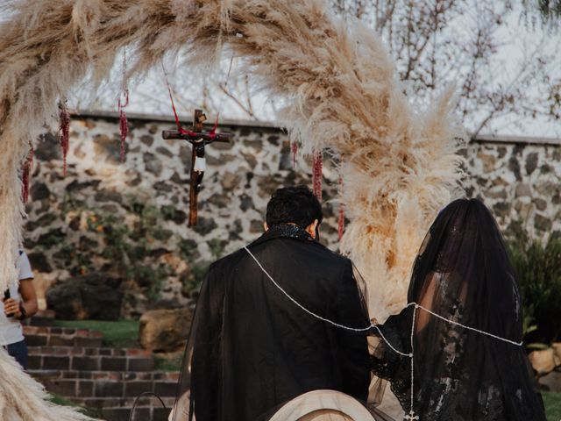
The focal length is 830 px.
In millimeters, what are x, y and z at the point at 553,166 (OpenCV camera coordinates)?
(3154, -511, 9625)

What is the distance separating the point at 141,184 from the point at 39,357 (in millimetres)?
2638

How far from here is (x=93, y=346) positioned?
25.5 feet

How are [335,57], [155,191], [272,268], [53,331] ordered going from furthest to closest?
1. [155,191]
2. [53,331]
3. [335,57]
4. [272,268]

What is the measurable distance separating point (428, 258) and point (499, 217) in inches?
253

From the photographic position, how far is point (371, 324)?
354 centimetres

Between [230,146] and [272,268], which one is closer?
[272,268]

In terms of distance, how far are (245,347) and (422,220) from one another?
1608 mm

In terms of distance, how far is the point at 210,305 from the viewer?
11.8ft

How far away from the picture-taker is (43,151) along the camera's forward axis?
9.09 metres

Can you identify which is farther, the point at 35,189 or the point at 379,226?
the point at 35,189

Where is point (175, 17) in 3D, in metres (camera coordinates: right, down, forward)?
(-0.58, -1.07, 4.62)

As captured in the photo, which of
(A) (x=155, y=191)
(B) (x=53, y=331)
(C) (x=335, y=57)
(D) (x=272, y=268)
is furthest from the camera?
(A) (x=155, y=191)

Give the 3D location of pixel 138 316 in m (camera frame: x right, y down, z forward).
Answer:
(-1.56, 1.17, 9.20)

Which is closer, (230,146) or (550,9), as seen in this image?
(550,9)

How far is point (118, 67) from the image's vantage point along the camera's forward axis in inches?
185

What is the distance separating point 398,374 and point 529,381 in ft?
1.75

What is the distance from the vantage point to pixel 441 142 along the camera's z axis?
4652mm

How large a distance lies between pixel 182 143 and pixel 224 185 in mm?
670

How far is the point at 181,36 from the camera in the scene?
15.1 feet

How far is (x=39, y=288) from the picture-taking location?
8852 millimetres

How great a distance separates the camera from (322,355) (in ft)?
11.2

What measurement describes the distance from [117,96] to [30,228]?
15.3ft
